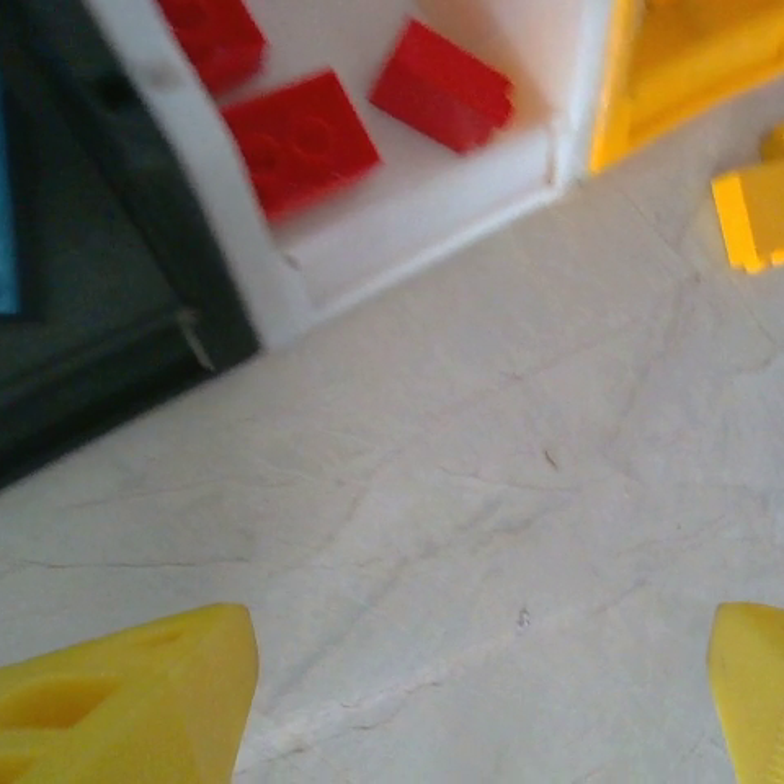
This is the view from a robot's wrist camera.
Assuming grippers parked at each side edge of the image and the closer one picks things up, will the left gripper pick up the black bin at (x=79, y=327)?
Yes.
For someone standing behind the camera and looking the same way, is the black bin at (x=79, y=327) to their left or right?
Left.
